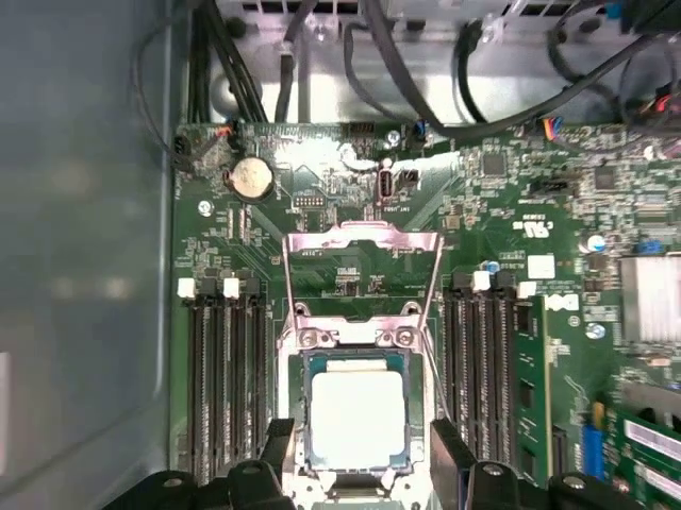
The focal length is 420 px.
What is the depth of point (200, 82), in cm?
23.1
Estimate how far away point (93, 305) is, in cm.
14.4
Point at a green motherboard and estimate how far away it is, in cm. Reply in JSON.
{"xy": [535, 222], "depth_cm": 21.4}
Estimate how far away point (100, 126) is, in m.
0.15
